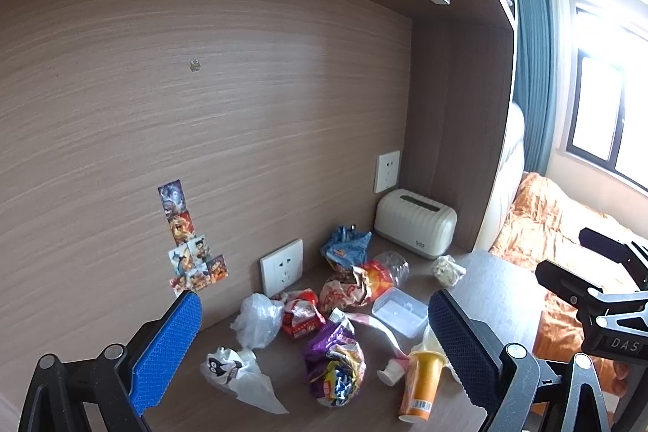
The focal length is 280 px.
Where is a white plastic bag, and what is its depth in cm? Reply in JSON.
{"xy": [258, 318], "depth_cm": 33.0}
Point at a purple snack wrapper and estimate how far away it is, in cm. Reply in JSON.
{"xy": [335, 363], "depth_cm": 27.0}
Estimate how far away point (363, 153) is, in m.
0.51
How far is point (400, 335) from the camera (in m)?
0.38
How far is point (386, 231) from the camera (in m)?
0.60
